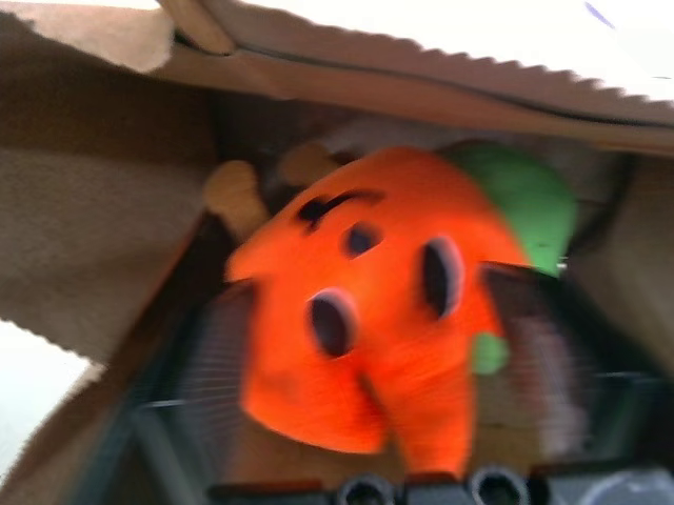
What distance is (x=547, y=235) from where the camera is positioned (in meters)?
0.148

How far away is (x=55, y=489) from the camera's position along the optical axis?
0.088 meters

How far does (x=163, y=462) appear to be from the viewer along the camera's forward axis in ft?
0.202

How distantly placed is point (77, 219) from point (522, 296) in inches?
5.15

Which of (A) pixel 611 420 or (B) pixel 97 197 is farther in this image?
(B) pixel 97 197

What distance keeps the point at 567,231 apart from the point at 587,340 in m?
0.093

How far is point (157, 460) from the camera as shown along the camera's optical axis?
6.2cm

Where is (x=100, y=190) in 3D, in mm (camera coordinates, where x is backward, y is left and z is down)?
(-138, 78, -21)

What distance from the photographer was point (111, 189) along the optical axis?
14.2cm

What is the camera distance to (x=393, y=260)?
4.62 inches

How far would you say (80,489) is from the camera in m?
0.056

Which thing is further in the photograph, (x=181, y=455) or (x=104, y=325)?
(x=104, y=325)

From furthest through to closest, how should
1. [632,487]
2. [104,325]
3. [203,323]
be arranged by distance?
[104,325]
[203,323]
[632,487]

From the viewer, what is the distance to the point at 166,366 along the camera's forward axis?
0.073m

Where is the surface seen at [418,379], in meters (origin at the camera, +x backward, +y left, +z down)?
(-0.106, -0.022, 0.032)

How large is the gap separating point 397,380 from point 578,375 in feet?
0.152

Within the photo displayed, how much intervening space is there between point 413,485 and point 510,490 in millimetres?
14

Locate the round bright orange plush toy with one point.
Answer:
(363, 327)
